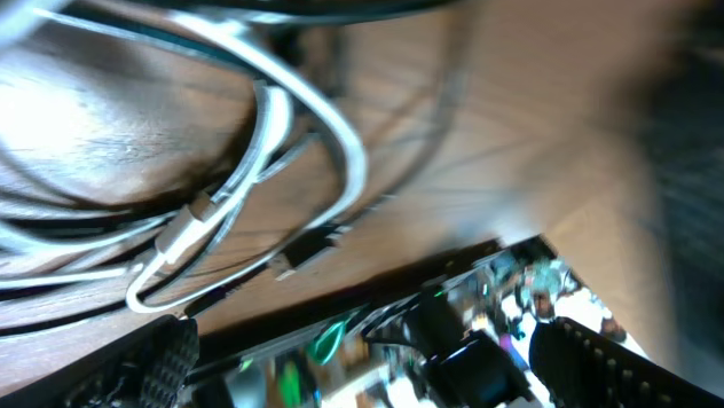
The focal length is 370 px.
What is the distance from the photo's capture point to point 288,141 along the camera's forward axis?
13.9 centimetres

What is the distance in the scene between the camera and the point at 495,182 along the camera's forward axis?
1.080 feet

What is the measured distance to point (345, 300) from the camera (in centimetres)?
37.0

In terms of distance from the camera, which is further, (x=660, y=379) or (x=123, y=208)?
(x=123, y=208)

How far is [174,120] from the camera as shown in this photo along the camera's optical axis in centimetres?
10.8

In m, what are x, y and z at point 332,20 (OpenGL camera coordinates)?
(-0.008, 0.053, -0.107)

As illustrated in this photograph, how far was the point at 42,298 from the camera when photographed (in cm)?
14.0

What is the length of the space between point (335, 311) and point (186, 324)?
0.871 feet

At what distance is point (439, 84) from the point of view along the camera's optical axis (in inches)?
6.36

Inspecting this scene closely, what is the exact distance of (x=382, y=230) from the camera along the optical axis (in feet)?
0.907

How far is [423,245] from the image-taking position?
38.0 centimetres

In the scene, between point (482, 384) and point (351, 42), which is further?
point (482, 384)

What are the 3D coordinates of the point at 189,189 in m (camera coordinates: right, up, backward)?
(-0.062, 0.005, -0.134)

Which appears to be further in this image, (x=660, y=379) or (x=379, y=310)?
(x=379, y=310)

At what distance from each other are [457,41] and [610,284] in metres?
0.829

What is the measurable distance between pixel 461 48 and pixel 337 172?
75 mm

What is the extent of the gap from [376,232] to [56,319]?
7.20 inches

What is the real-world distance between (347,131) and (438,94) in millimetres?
46

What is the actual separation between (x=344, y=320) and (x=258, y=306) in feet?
0.423

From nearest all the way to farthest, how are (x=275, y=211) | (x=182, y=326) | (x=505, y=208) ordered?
(x=182, y=326) → (x=275, y=211) → (x=505, y=208)

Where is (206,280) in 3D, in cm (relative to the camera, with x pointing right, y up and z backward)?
(-8.2, -4.0, -19.7)

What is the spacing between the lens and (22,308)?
13.9 cm

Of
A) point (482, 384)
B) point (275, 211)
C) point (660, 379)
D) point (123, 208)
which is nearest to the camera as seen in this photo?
point (660, 379)
